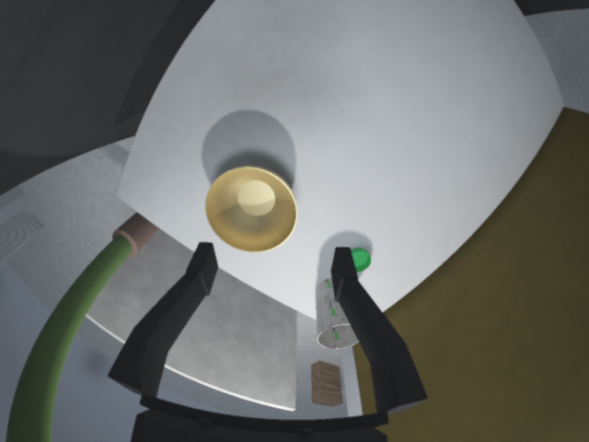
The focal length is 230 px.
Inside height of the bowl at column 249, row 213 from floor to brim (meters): 0.068 m
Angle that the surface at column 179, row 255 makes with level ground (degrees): 90°
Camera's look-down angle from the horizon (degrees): 62°
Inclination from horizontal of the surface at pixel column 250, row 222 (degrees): 36°
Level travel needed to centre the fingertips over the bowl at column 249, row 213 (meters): 0.111 m
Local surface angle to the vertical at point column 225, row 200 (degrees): 46°
